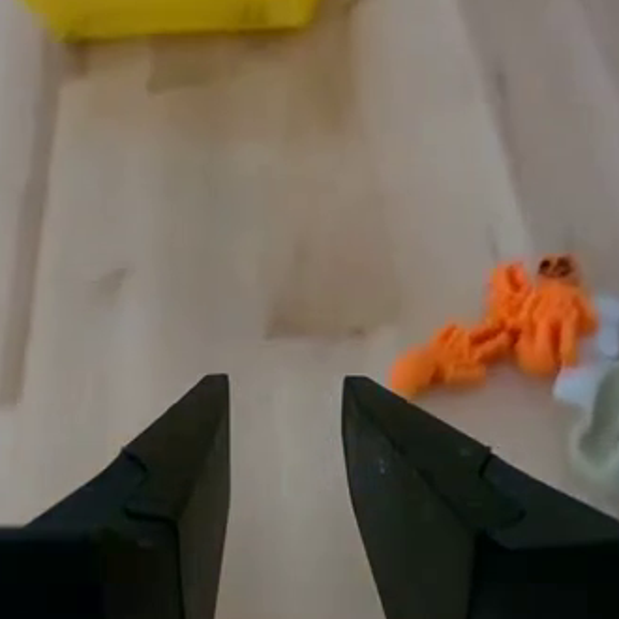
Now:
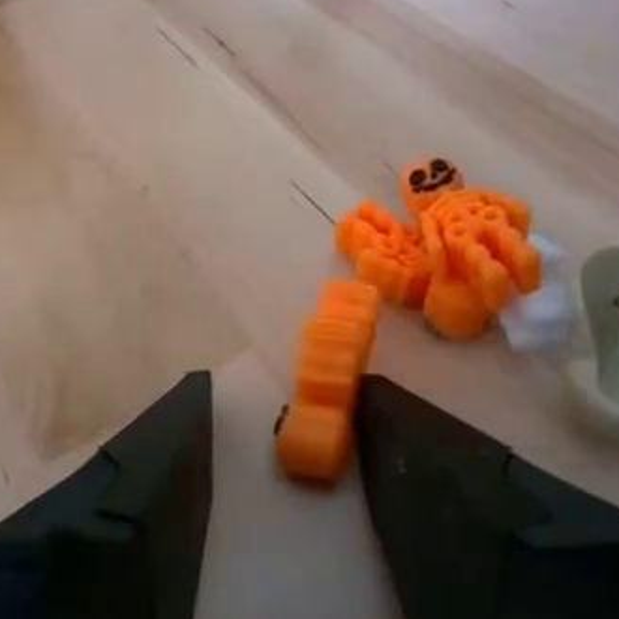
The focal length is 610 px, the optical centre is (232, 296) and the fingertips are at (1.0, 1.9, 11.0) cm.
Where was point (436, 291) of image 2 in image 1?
[519, 342]
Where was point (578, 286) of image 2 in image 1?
[604, 380]
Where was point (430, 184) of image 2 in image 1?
[550, 274]
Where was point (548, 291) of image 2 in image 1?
[581, 375]
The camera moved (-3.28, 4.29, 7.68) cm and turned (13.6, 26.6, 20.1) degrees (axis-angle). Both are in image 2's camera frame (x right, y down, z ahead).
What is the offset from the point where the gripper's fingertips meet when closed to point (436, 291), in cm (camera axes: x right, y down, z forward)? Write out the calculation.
In image 1: (519, 342)
Lens distortion: small
Corrected for the turn = (519, 342) rotated by (-13.6, -26.6, -20.1) degrees = (248, 432)
Disparity in x = 248 - 436 = -188 px
Pixels from centre = 248 - 232 = 16 px
Depth = (focal length * move right - pixels from centre * move ahead) / disparity = (610 * (-3.28) - 16 * 7.68) / (-188) = (-2000.8 - 122.88) / (-188) = -2123.68 / (-188) = 11.3 cm
Right of the camera = (x - centre x) * depth / focal length = (436 - 232) * 11.3 / 610 = 3.8 cm
Down from the camera = (y - centre y) * depth / focal length = (291 - 296) * 11.3 / 610 = -0.1 cm
Offset = (right, down, depth) - fingertips = (3.8, -0.1, 11.3) - (1.0, 1.9, 11.0) = (2.8, -2.0, 0.3) cm
Between the fingers? maybe
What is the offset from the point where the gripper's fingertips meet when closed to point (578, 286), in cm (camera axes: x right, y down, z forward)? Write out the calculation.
In image 1: (604, 380)
Lens distortion: small
Corrected for the turn = (604, 380) rotated by (-13.6, -26.6, -20.1) degrees = (322, 435)
Disparity in x = 322 - 578 = -256 px
Pixels from centre = 322 - 232 = 90 px
Depth = (focal length * move right - pixels from centre * move ahead) / disparity = (610 * (-3.28) - 90 * 7.68) / (-256) = (-2000.8 - 691.2) / (-256) = -2692 / (-256) = 10.5 cm
Right of the camera = (x - centre x) * depth / focal length = (578 - 232) * 10.5 / 610 = 6.0 cm
Down from the camera = (y - centre y) * depth / focal length = (286 - 296) * 10.5 / 610 = -0.2 cm
Offset = (right, down, depth) - fingertips = (6.0, -0.2, 10.5) - (1.0, 1.9, 11.0) = (5.0, -2.1, -0.5) cm
Between the fingers? no
